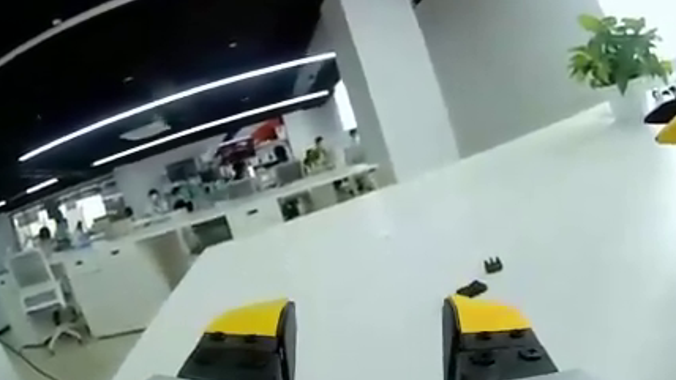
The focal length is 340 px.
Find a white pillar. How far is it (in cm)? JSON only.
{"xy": [386, 70], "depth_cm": 315.8}
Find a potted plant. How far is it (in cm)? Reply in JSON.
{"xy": [618, 57], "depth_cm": 77.5}
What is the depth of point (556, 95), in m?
2.524
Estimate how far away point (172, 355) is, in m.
0.309
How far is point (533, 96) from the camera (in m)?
2.771
